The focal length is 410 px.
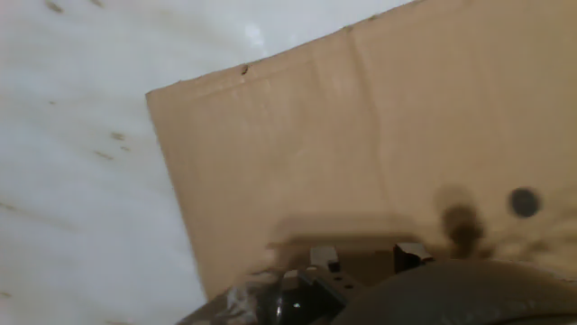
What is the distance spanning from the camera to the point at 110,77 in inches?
10.84
